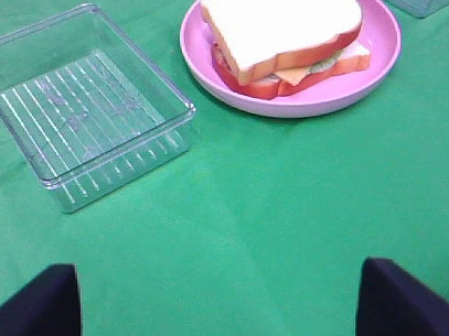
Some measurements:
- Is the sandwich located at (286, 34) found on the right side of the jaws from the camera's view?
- Yes.
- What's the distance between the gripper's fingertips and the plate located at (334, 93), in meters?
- 0.41 m.
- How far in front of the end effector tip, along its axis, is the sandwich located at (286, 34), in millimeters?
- 395 mm.
